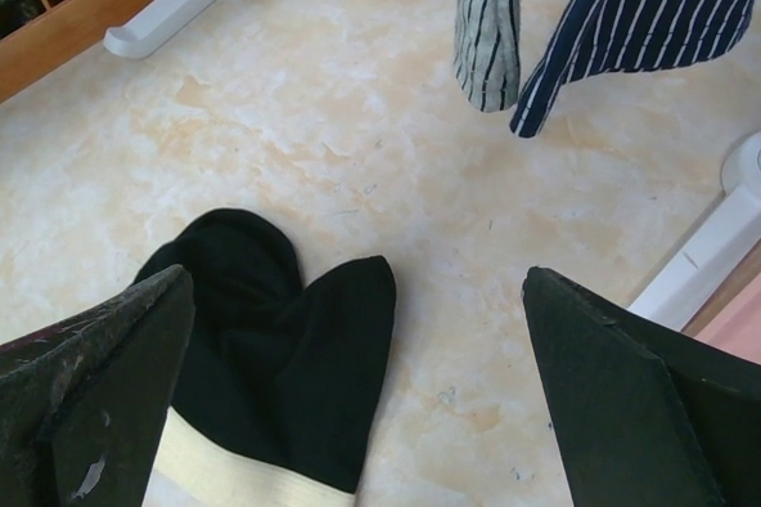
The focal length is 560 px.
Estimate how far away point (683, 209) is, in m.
0.37
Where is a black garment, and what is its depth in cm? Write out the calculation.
Pixel: (279, 384)
Edge pixels: (224, 448), (292, 246)
Size in pixels = sqrt((292 - 224)**2 + (448 - 246)**2) = 213 px
Actual size ~ 13.6 cm
Distance = focal length * actual size / size in pixels = 560 * 13.6 / 213 = 35.8 cm
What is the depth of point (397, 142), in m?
0.43
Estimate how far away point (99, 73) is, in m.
0.51
